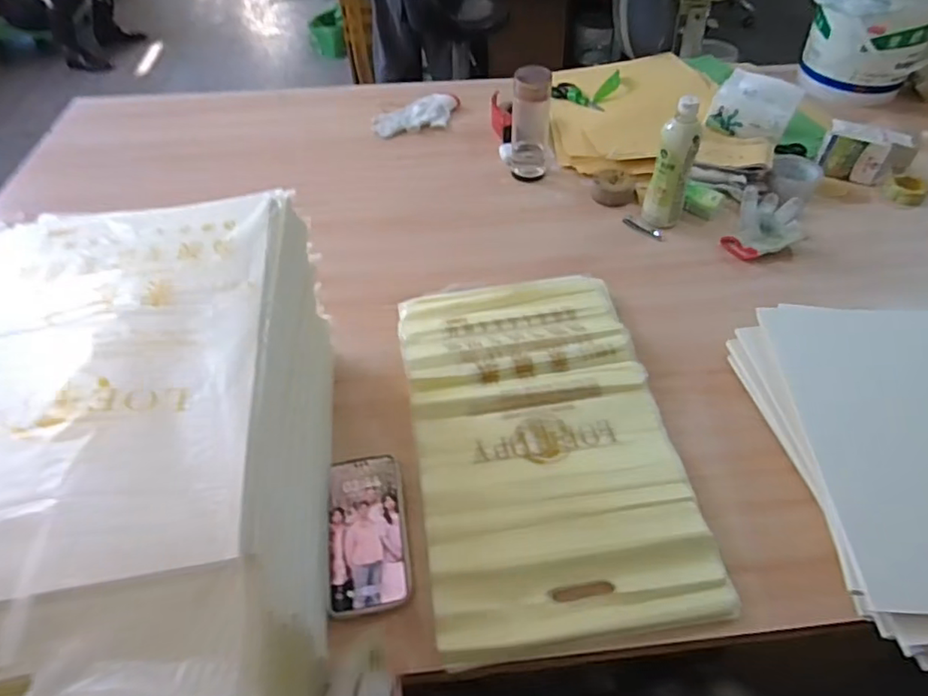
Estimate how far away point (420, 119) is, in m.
1.237
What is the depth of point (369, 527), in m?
0.617
